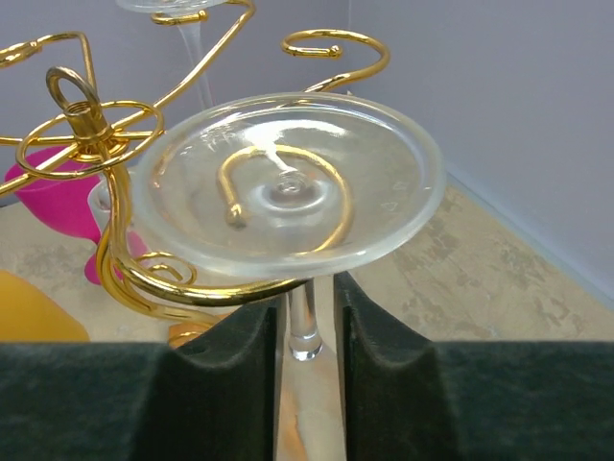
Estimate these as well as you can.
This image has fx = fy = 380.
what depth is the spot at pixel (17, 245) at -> 55.9 centimeters
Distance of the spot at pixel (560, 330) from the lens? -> 42.9 centimeters
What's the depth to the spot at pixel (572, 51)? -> 41.3 centimeters
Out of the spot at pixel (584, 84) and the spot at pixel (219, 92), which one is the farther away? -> The spot at pixel (219, 92)
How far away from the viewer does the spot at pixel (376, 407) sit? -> 6.1 centimeters
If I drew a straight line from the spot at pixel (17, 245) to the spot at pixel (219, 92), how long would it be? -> 42.1 centimeters
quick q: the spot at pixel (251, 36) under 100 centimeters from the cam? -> Yes
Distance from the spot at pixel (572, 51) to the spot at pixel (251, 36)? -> 50.9 centimeters
